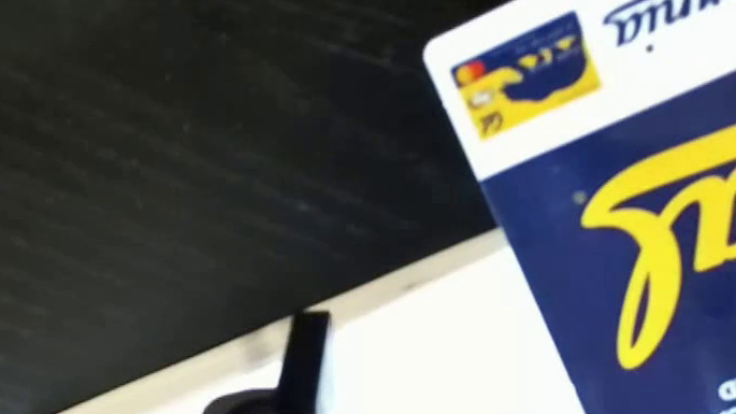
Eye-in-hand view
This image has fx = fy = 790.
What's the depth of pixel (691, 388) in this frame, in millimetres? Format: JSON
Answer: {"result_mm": 178}
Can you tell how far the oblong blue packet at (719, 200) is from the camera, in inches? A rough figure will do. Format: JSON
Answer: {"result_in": 6}
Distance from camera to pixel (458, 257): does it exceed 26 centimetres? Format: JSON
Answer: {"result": false}
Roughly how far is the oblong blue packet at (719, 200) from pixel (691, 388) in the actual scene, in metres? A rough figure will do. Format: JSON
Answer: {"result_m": 0.05}
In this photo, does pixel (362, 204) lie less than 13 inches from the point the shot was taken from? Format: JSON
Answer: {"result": true}
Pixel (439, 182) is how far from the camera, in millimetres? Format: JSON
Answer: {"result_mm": 173}
